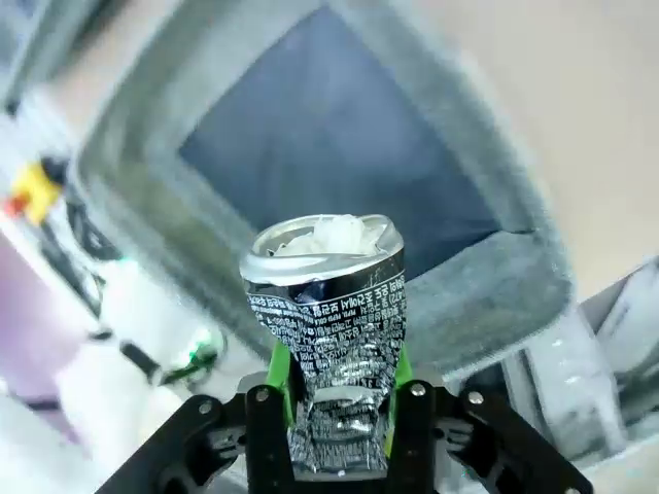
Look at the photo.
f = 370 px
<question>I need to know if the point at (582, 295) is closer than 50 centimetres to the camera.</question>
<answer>yes</answer>
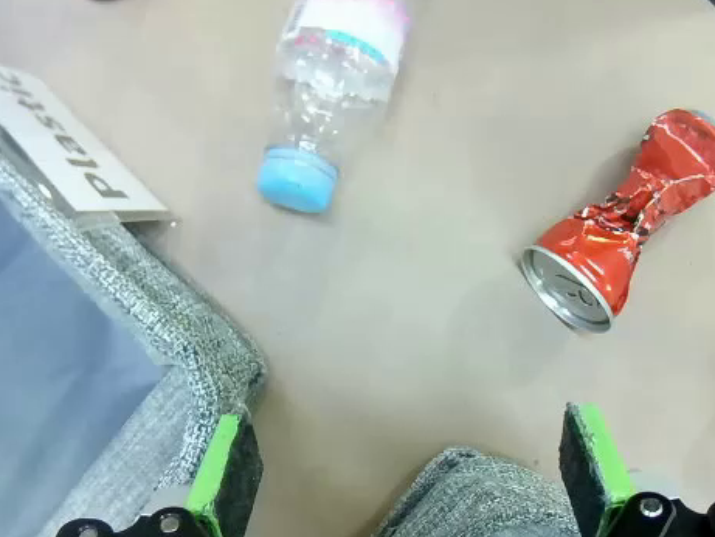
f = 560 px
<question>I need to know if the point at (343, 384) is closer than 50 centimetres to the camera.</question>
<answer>yes</answer>
